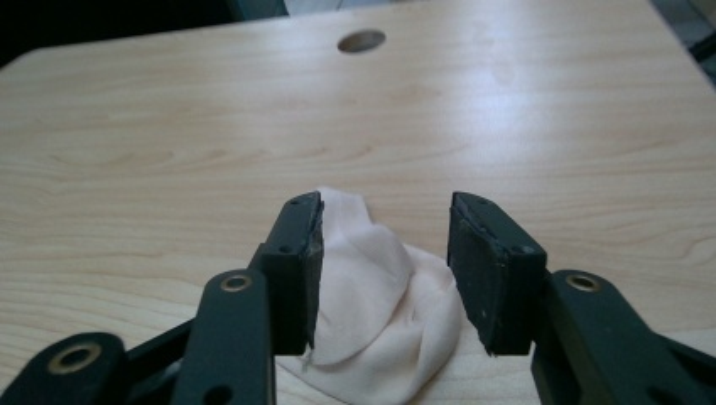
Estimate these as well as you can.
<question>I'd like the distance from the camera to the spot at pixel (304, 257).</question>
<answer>0.074 meters</answer>
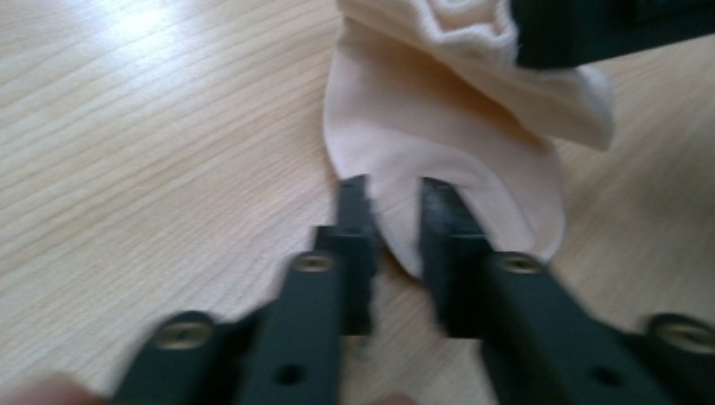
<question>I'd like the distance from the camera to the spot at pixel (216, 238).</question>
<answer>0.106 meters</answer>
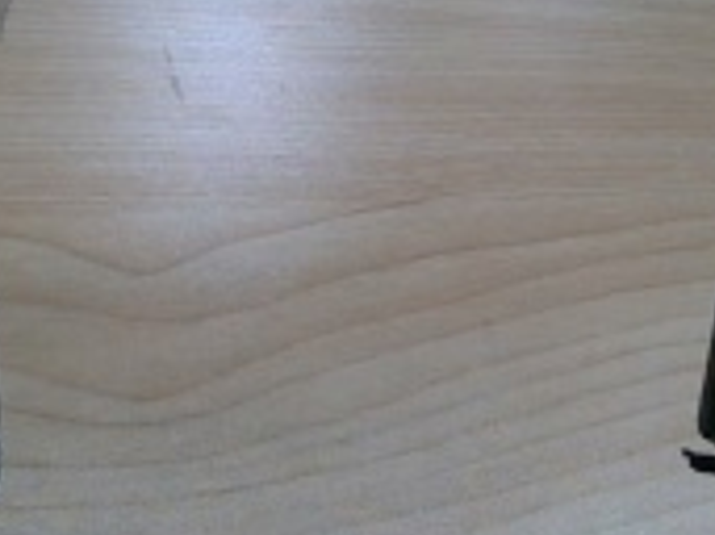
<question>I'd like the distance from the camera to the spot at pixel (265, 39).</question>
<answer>0.203 meters</answer>
